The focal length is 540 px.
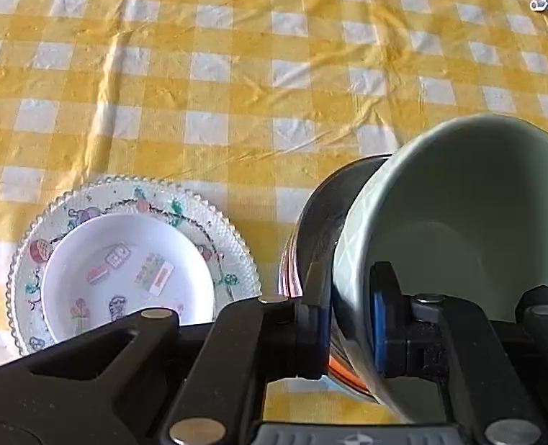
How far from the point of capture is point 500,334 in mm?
93

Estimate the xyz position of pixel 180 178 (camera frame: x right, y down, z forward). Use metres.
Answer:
(-0.060, -0.027, 0.341)

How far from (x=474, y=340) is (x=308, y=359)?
0.034 m

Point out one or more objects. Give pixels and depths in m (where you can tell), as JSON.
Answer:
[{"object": "yellow checked cloth", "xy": [139, 28], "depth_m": 0.387}, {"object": "small white patterned plate", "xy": [128, 280], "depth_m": 0.291}, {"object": "larger clear-rimmed patterned plate", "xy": [225, 237]}]

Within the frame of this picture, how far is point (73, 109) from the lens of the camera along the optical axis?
1.139ft

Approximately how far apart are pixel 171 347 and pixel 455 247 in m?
0.114

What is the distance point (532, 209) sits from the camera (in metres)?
0.157

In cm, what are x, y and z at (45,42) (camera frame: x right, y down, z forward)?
(-17.7, -12.8, 36.5)

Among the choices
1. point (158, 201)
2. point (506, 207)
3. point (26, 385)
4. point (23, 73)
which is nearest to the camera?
point (26, 385)

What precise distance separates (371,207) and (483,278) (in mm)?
70

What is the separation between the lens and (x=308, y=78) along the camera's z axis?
1.300ft

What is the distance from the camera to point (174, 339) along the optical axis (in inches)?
3.75

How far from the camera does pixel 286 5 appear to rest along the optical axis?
42.5cm

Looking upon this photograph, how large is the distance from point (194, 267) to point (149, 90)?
0.142 m

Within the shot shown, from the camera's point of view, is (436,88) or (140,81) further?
(436,88)

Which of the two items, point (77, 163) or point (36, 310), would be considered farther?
point (77, 163)

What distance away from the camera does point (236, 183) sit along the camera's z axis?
0.347 m

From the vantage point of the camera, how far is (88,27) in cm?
37.8
